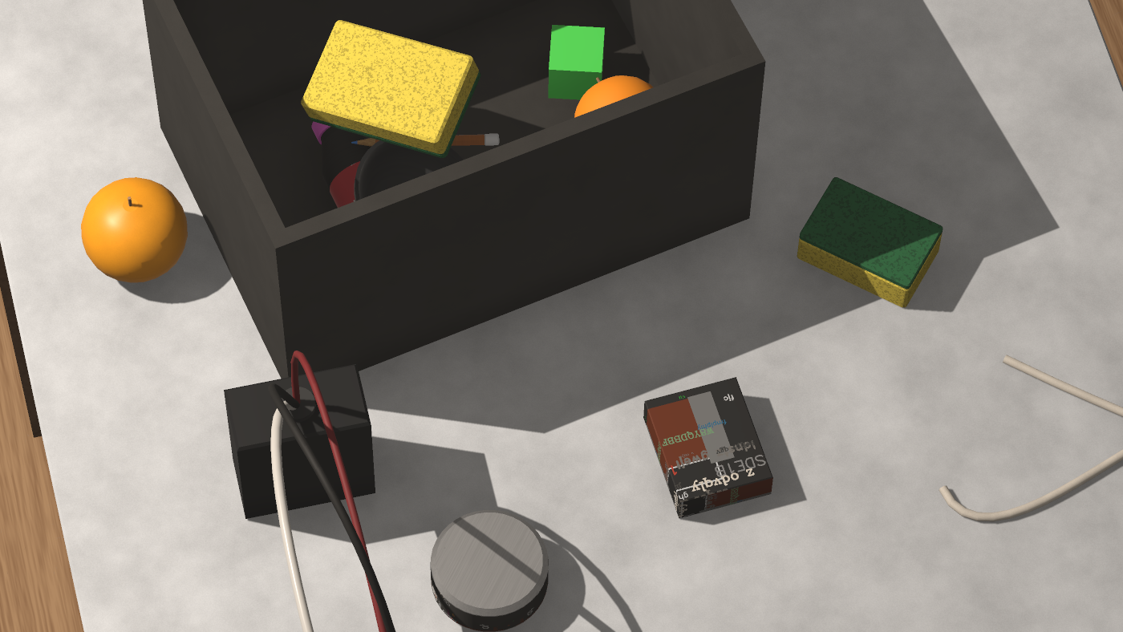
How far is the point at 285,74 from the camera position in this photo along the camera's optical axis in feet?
10.113

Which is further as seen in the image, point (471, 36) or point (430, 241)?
point (471, 36)

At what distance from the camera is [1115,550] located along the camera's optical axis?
2922 mm

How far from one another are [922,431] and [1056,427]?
100 millimetres

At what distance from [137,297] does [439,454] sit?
0.265m

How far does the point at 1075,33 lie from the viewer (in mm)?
3144

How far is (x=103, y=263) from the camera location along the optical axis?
2.981 meters

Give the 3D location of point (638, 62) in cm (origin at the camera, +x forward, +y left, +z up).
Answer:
(312.3, -6.0, 19.8)

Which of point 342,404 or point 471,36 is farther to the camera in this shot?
point 471,36

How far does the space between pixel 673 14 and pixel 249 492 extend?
482 mm

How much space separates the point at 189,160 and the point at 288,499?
0.281 m

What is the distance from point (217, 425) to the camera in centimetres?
296.5

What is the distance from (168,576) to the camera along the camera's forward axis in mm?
2904

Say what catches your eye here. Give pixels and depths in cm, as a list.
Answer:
- block (574, 60): 307.5 cm
- box (707, 447): 292.9 cm

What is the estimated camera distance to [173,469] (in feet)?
9.666

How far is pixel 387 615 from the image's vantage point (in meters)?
2.566

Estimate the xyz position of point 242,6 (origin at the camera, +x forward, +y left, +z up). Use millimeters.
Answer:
(2979, 237, 230)

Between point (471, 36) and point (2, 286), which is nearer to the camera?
point (471, 36)
